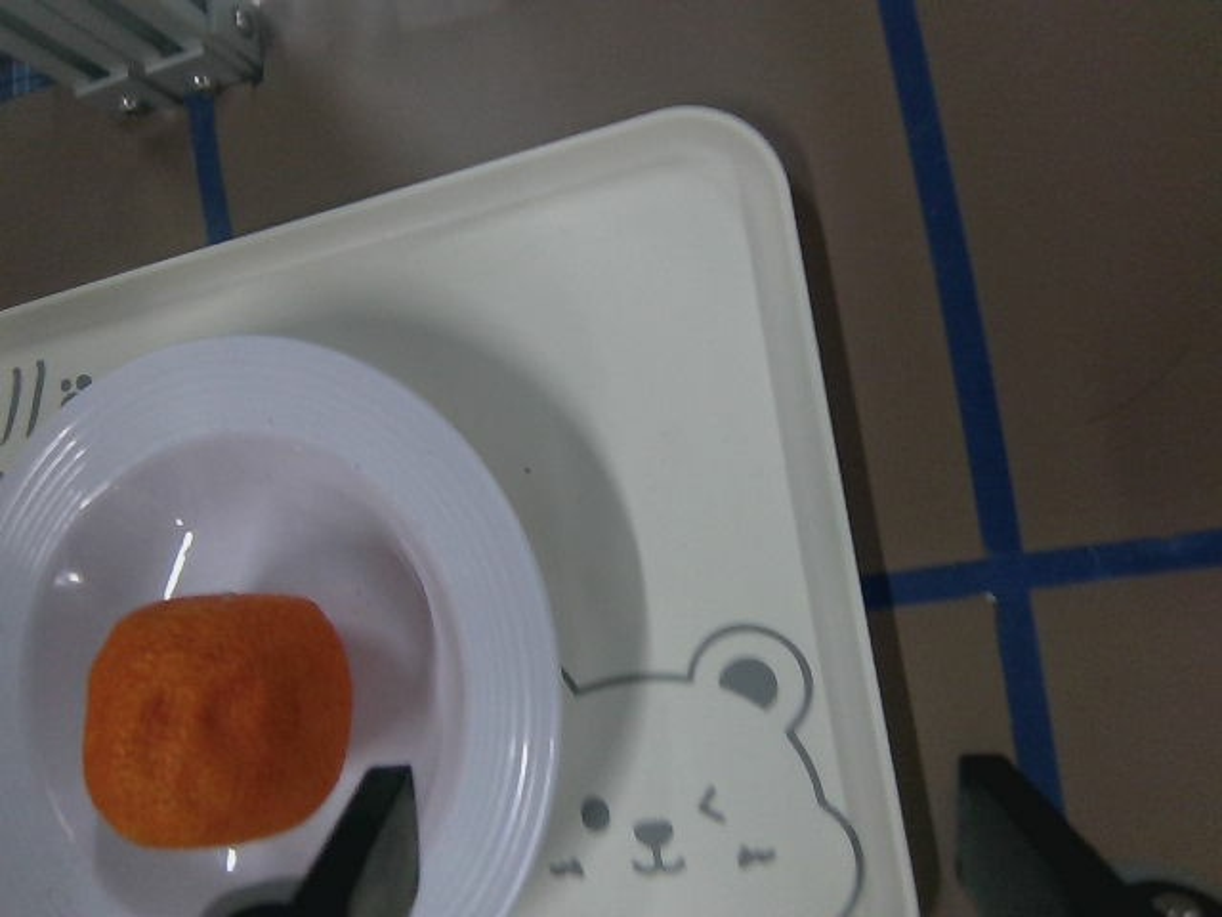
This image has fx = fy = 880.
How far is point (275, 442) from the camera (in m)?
0.275
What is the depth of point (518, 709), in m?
0.246
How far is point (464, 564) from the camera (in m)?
0.253
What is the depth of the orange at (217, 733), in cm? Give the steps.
Actual size ≈ 6.3 cm
Endpoints: (217, 597), (217, 845)
Apparent size = 845 − 597 = 248 px
Depth = focal length × actual size / apparent size = 880 × 6.3 / 248 = 22.4 cm
